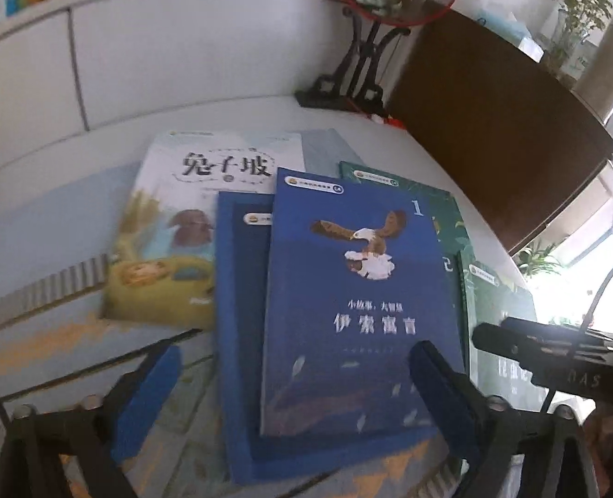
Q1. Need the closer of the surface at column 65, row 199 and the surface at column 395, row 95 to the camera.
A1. The surface at column 65, row 199

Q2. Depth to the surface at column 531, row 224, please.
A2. 32.6 centimetres

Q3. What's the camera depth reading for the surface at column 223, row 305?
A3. 18.7 centimetres

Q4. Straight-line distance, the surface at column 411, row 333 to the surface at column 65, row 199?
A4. 33.4 centimetres

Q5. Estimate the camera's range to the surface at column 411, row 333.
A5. 20.6 centimetres

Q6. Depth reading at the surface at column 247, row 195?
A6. 24.3 centimetres

